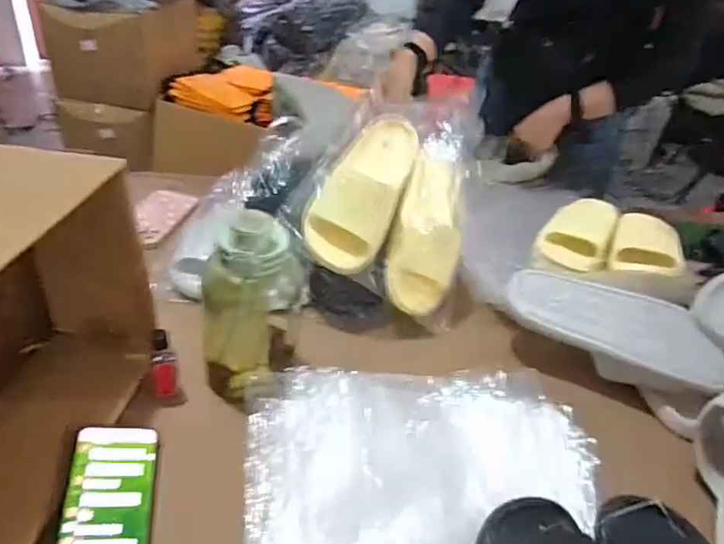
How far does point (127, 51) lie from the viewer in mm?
2269

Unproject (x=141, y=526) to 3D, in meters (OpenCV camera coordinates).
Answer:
(-0.202, 0.233, 0.509)

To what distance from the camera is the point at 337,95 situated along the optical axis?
149.1cm

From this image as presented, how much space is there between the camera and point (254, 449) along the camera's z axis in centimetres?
52.3

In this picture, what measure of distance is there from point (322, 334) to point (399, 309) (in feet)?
0.397

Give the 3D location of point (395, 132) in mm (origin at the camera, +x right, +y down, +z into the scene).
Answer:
(48, -202, 824)

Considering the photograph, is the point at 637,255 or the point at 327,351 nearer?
the point at 327,351

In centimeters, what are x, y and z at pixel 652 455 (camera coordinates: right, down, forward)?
(40.6, 25.6, 78.8)

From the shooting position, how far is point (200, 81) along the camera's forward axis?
92.94 inches

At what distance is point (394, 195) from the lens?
31.20 inches

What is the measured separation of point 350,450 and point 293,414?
0.223ft

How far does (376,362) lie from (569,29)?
79.6 cm

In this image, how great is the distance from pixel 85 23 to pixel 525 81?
1.762 m

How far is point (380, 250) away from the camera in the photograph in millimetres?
761

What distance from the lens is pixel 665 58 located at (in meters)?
1.119

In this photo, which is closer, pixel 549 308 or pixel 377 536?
pixel 377 536

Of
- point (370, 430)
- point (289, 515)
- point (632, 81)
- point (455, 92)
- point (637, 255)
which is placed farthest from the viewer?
point (455, 92)

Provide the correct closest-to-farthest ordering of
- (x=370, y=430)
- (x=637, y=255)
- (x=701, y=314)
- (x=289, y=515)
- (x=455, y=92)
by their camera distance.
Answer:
(x=289, y=515)
(x=370, y=430)
(x=701, y=314)
(x=637, y=255)
(x=455, y=92)

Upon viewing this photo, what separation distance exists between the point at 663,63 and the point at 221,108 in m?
1.754

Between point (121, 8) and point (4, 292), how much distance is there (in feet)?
6.855

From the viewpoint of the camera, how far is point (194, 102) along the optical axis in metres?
2.347

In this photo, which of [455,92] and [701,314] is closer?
[701,314]

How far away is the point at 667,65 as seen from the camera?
1122 millimetres
